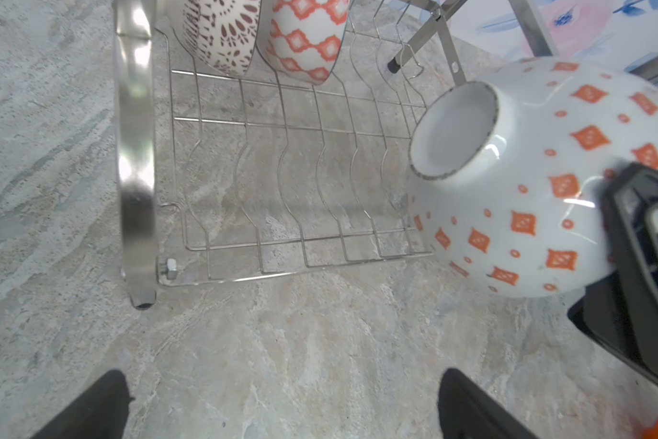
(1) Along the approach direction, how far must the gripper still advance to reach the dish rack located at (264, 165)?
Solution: 21.6 cm
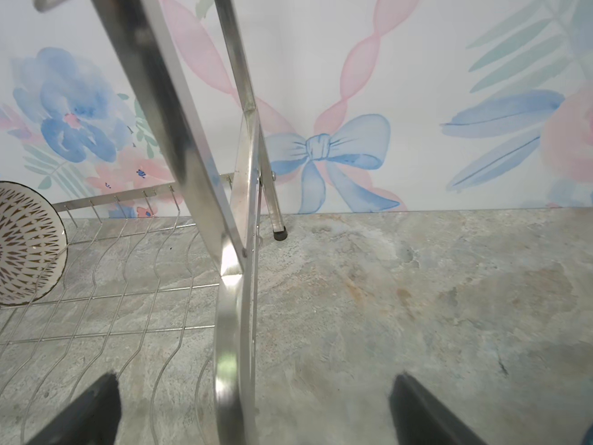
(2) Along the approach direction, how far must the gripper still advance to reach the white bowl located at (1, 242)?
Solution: 20.4 cm
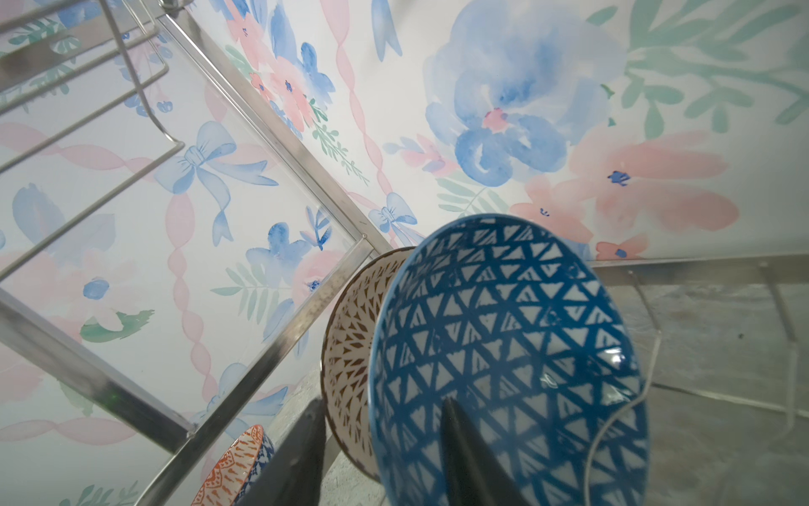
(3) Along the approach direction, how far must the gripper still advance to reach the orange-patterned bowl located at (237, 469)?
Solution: 14.6 cm
